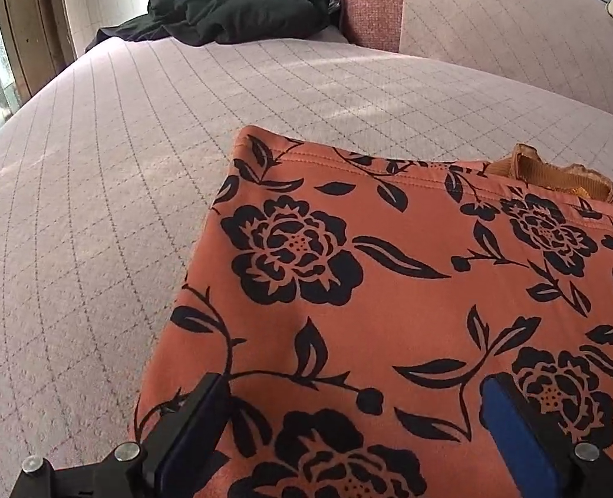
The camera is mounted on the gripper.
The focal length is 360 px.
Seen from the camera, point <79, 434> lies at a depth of 5.5 in.
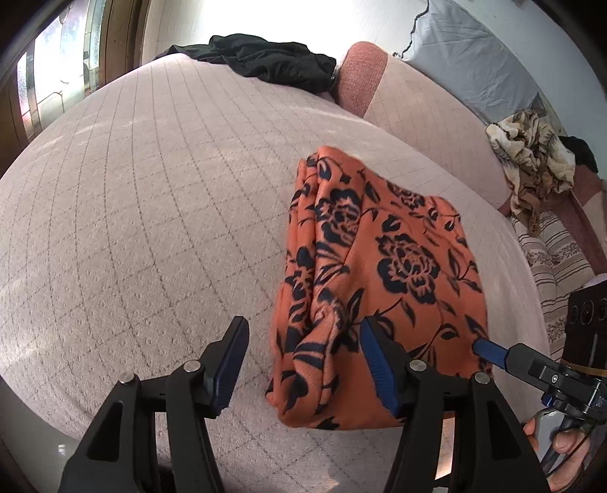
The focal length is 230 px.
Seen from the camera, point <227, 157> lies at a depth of 8.9 in.
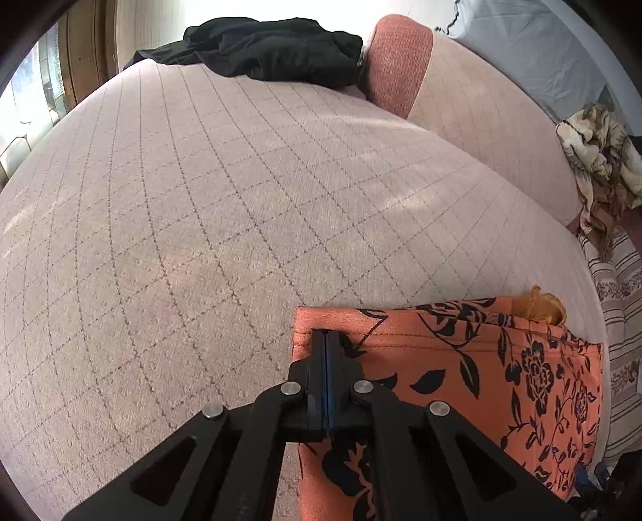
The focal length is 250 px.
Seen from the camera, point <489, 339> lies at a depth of 5.9 in.
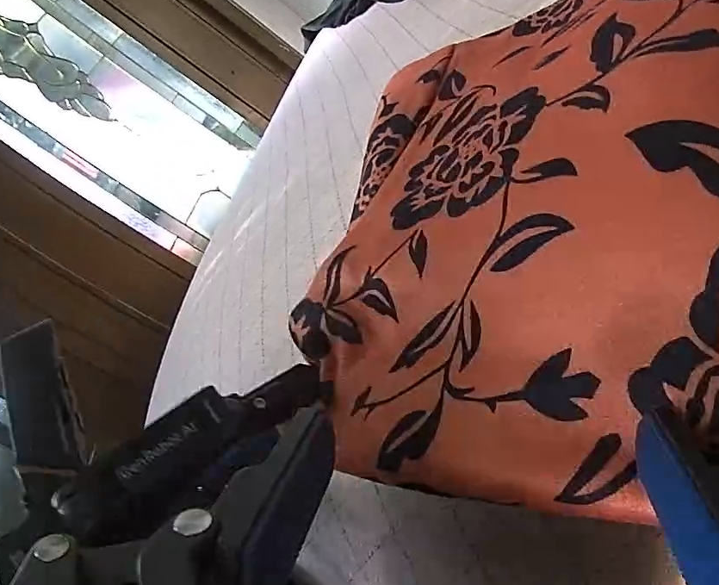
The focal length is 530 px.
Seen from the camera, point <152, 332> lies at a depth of 37.6 in.
